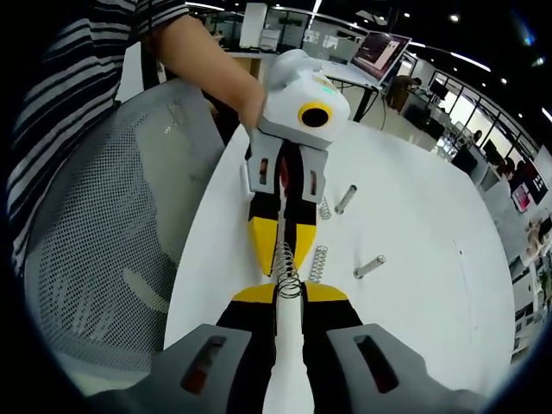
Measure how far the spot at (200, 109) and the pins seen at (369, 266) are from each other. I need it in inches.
Around 14.6 in, point to point.
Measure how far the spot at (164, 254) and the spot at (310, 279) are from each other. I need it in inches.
Around 8.3 in, point to point.
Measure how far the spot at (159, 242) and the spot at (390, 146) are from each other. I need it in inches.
Around 26.3 in, point to point.
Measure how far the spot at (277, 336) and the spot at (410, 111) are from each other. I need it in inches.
Around 211.5 in, point to point.
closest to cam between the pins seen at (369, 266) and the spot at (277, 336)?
The spot at (277, 336).
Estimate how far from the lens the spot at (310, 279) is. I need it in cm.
Estimated at 21.6 cm.
